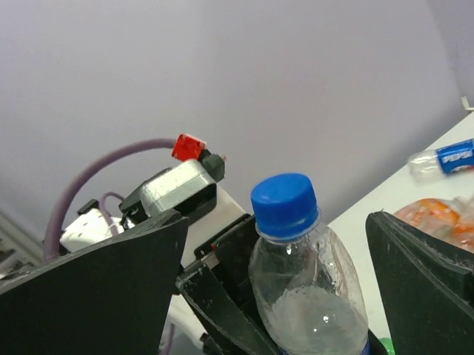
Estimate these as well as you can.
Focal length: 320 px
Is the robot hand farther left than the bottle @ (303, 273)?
yes

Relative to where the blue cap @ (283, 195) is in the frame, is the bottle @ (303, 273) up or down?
down

